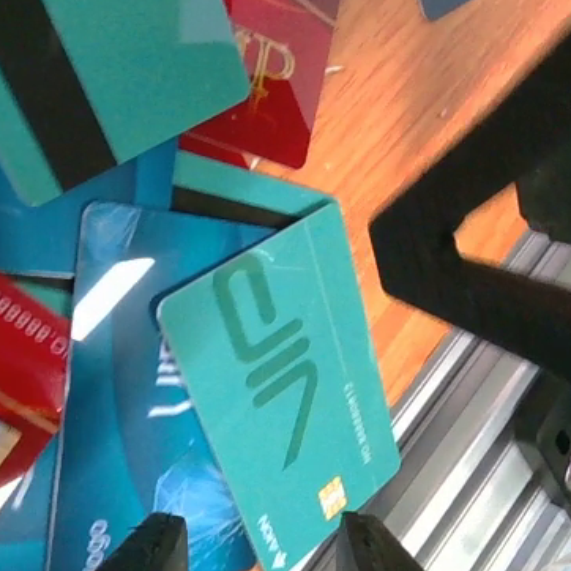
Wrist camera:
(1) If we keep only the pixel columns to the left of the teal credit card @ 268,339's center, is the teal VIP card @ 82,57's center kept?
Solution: yes
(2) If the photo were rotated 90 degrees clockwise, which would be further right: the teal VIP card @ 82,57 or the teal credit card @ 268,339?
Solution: the teal VIP card
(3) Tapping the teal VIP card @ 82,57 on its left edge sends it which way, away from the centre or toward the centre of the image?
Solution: toward the centre
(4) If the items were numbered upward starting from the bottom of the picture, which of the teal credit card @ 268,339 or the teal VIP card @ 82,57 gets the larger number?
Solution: the teal VIP card
